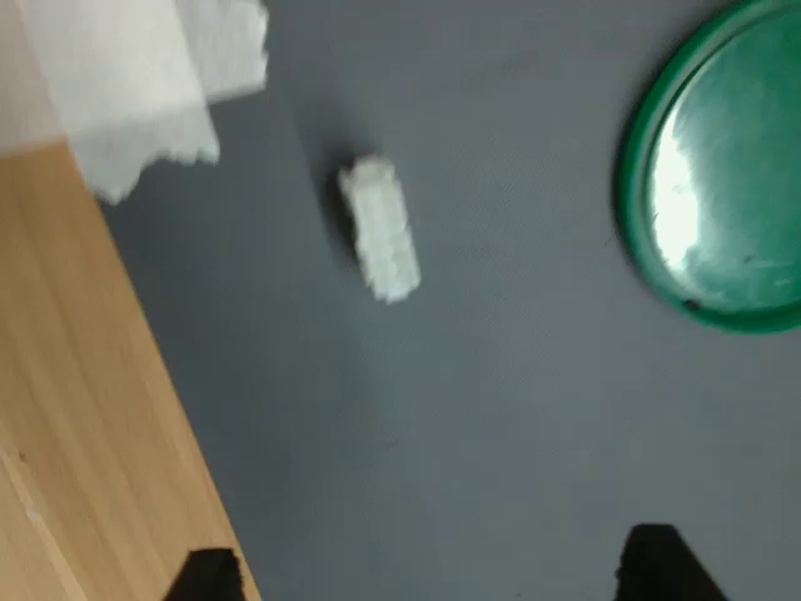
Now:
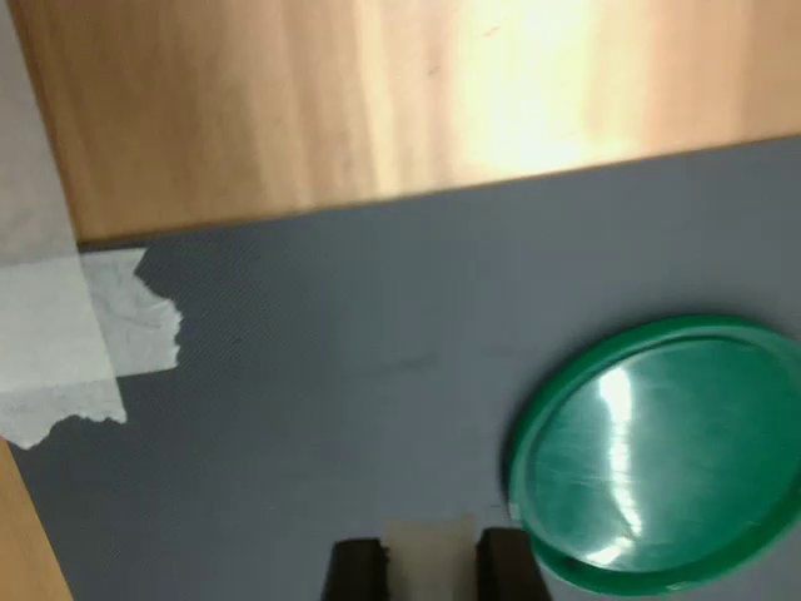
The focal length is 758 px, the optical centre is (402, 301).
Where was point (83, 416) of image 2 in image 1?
[173, 156]
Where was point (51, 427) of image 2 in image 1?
[140, 173]
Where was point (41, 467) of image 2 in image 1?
[133, 227]
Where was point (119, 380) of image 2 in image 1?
[209, 108]
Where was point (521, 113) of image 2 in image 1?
out of view
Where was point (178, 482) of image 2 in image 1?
[278, 235]
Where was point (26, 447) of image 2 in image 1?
[116, 202]
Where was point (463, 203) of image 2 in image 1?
out of view
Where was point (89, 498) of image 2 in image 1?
[186, 261]
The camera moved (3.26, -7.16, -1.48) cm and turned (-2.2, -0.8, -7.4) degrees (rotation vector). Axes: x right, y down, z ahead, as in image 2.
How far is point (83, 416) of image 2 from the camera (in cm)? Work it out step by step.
Match in image 1: (173, 156)
Lens distortion: small
With the camera's turn undone = (173, 156) rotated by (2.2, 0.8, 7.4) degrees = (205, 98)
Shift in y = 98 - 416 = -318 px
Pixels from centre = 98 - 301 = -203 px
Depth = (focal length * move down - pixels from centre * move ahead) / shift = (758 * (-7.16) - (-203) * (-1.48)) / (-318) = (-5427.28 - 300.44) / (-318) = -5727.72 / (-318) = 18.0 cm
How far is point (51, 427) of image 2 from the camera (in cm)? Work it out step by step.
Match in image 1: (140, 173)
Lens distortion: small
With the camera's turn undone = (140, 173) rotated by (2.2, 0.8, 7.4) degrees = (170, 111)
Shift in y = 111 - 427 = -316 px
Pixels from centre = 111 - 301 = -190 px
Depth = (focal length * move down - pixels from centre * move ahead) / shift = (758 * (-7.16) - (-190) * (-1.48)) / (-316) = (-5427.28 - 281.2) / (-316) = -5708.48 / (-316) = 18.1 cm
